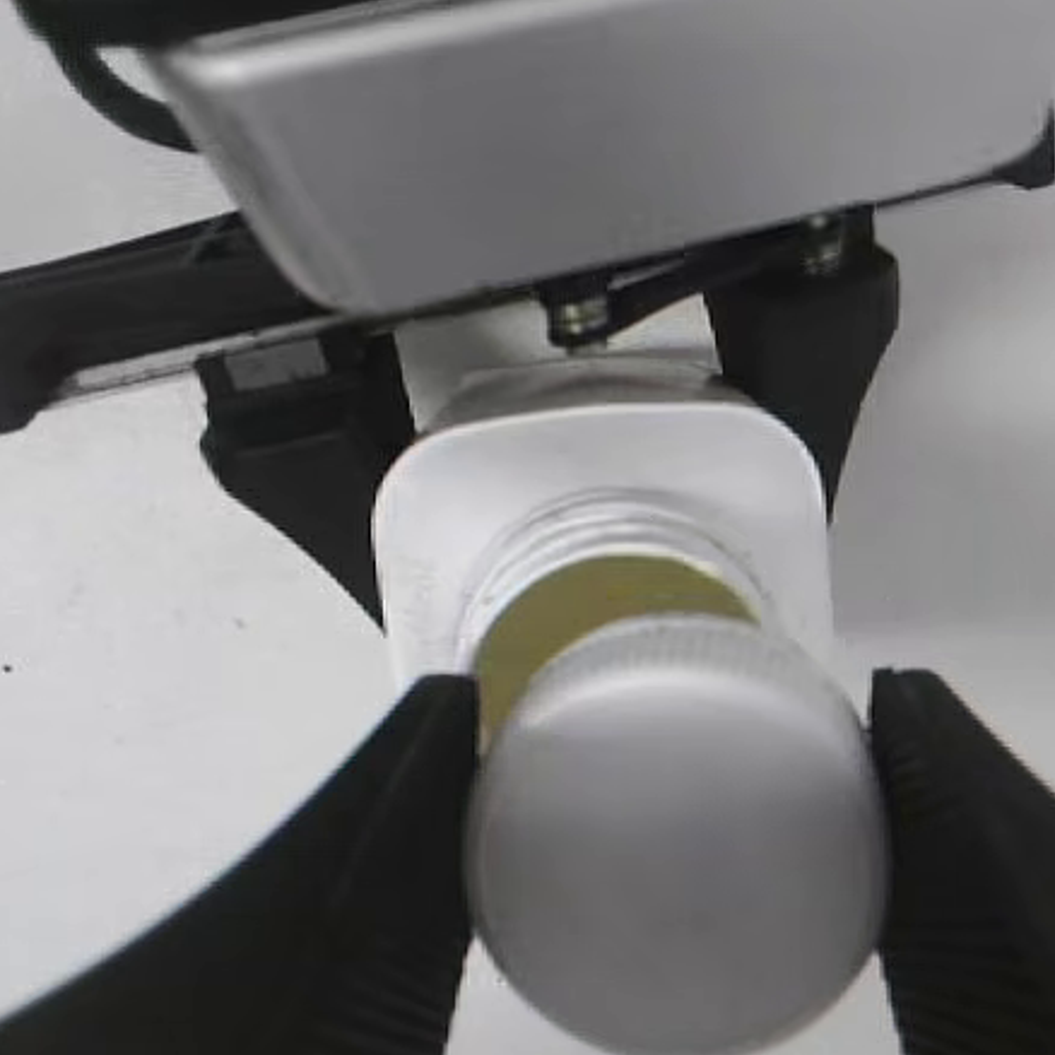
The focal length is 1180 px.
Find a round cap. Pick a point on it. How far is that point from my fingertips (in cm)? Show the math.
Where the fingertips would meet: at (678, 764), depth ~ 12.1 cm
Round cap: at (675, 861), depth ~ 10.4 cm
Ahead = object depth - fingertip depth = 10.4 - 12.1 = -1.7 cm
Right of the fingertips ~ 0.0 cm
Down from the fingertips ~ 0.5 cm
Straight-line distance = sqrt(ahead**2 + right**2 + down**2) = sqrt((-1.7)**2 + 0.0**2 + 0.5**2) = 1.8 cm
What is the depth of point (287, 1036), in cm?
6.5
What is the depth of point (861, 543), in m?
0.255
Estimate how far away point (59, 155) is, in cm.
23.2
